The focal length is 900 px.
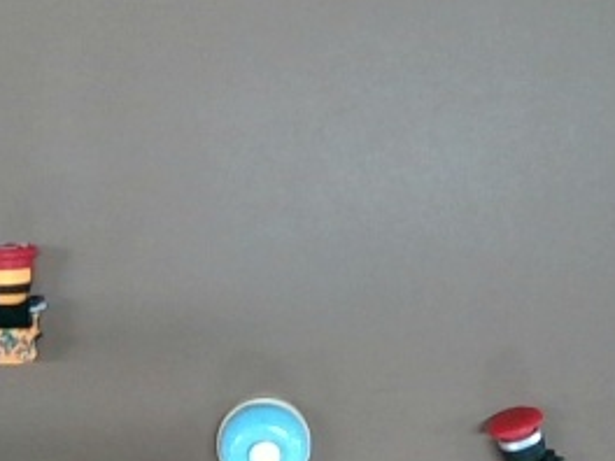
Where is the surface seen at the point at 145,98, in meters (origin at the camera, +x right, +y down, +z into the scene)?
(-0.108, -0.087, 0.606)

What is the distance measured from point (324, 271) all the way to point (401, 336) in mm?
69

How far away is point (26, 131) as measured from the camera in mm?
601

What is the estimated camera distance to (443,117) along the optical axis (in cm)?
61.8

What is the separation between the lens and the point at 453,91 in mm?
619

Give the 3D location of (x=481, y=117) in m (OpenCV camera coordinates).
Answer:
(0.115, -0.074, 0.620)

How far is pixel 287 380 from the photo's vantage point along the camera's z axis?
615 millimetres

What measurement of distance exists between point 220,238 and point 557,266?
0.231 meters

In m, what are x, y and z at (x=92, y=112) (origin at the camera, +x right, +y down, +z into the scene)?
(-0.144, -0.078, 0.604)

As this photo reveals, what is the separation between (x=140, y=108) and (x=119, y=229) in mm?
82

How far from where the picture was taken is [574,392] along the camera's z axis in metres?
0.627

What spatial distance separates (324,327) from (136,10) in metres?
0.245

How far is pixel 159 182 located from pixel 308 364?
159 millimetres

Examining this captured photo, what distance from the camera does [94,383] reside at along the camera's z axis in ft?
1.987

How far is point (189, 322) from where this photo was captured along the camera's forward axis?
0.610m

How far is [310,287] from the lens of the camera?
61.5cm

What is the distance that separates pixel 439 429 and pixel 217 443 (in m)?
0.154

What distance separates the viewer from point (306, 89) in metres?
0.613
